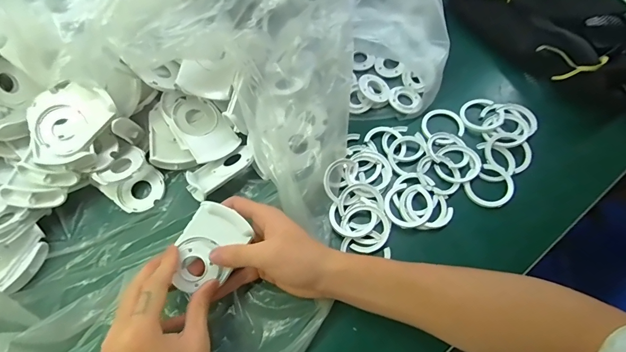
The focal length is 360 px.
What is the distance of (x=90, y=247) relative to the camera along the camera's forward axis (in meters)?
0.400

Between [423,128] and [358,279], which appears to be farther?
[423,128]

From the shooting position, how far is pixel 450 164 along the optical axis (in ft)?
1.393

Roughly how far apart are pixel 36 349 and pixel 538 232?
528mm

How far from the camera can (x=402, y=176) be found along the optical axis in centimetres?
42.0

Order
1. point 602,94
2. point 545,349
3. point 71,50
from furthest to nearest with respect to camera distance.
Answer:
point 602,94 → point 71,50 → point 545,349

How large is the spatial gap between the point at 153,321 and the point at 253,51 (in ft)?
0.919

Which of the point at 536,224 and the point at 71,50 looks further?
the point at 536,224

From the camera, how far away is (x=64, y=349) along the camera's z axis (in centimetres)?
34.6

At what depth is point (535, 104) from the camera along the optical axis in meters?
0.502

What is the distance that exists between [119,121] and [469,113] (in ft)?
1.384

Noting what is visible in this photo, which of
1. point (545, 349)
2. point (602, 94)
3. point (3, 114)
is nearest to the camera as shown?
point (545, 349)

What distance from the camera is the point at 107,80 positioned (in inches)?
15.44

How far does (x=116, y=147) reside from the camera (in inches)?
16.24

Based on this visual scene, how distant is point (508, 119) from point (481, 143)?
5.5cm

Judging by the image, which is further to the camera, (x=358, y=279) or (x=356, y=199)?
(x=356, y=199)

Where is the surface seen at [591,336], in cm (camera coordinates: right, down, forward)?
(21.1, 12.2, 27.6)

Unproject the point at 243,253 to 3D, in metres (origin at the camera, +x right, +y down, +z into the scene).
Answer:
(-0.061, 0.068, 0.318)

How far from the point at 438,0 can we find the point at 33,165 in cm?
52.3

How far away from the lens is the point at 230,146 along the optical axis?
0.432 meters

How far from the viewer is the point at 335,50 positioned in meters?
0.418

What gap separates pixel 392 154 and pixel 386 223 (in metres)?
0.091

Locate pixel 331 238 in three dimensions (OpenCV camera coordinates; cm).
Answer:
(2.0, 6.8, 39.6)
